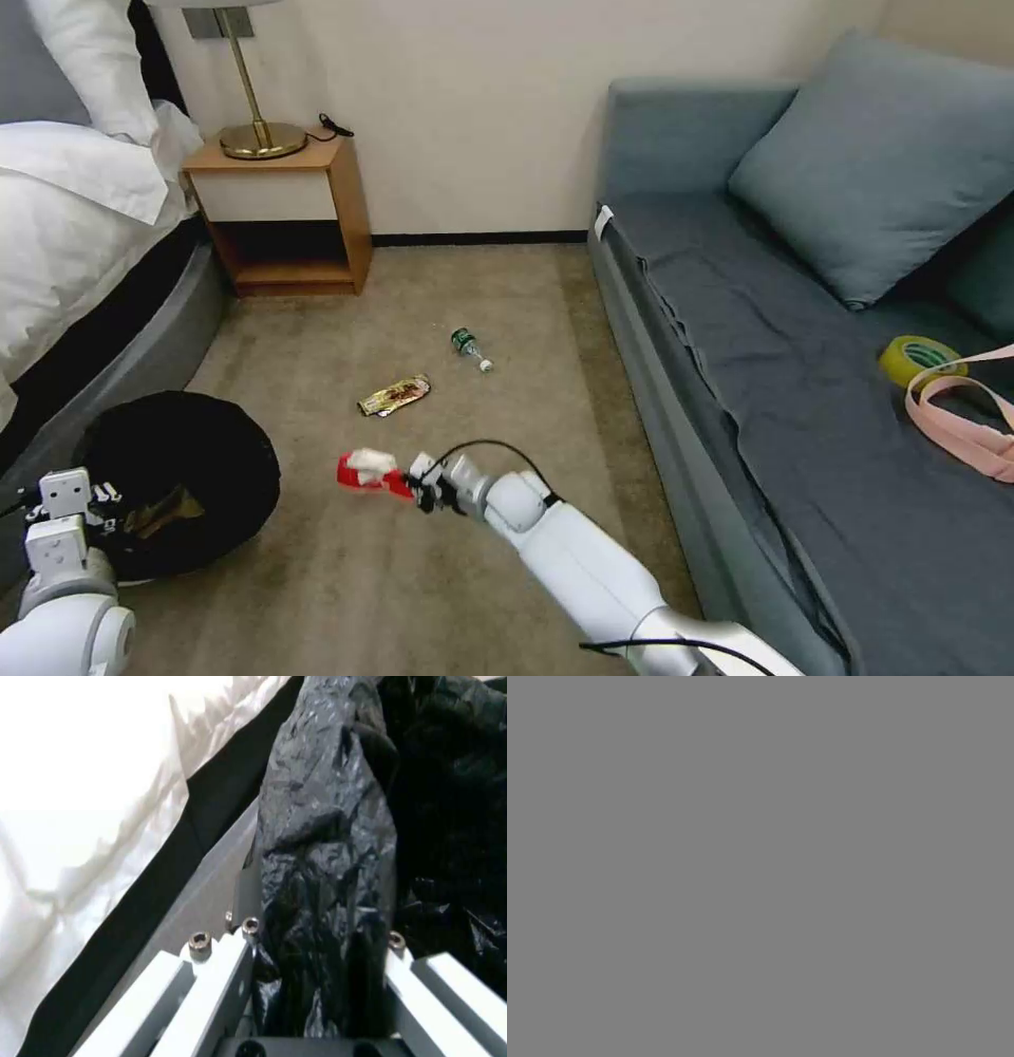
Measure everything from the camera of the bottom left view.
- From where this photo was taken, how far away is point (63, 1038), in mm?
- Roughly 323 mm.
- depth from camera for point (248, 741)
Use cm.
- Roughly 59.4 cm.
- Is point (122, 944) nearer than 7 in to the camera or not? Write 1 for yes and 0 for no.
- 0
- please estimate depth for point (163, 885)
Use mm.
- Roughly 447 mm.
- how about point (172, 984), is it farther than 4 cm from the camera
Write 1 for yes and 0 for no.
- 1
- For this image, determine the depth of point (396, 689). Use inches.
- Roughly 5.6 in.
